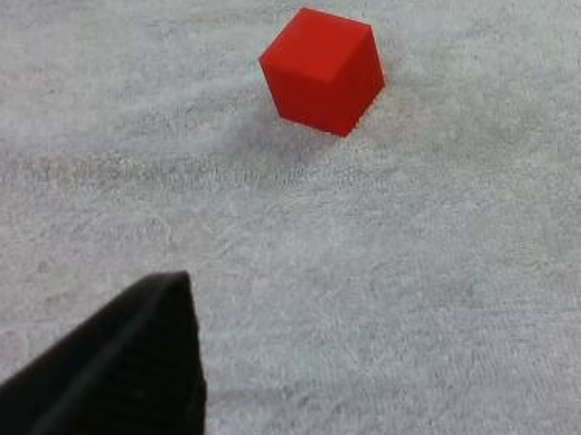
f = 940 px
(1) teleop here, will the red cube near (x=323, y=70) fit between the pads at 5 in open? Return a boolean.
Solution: true
